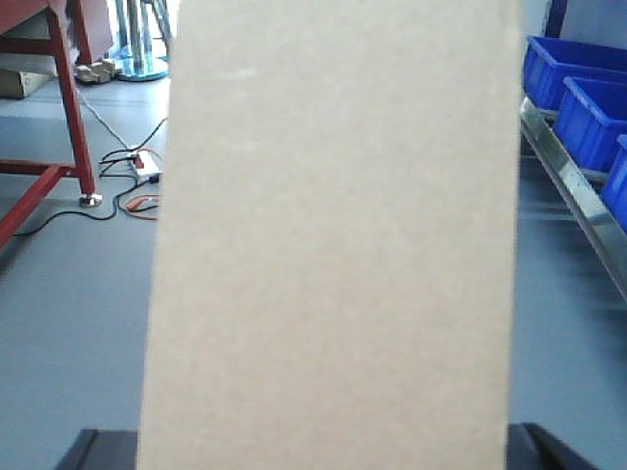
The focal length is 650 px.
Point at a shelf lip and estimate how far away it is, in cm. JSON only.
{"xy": [615, 250], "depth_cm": 157.3}
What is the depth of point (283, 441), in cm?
7.8
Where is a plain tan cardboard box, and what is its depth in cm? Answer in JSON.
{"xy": [327, 316], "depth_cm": 7.9}
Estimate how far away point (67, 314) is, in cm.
178.9
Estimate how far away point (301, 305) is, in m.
0.080
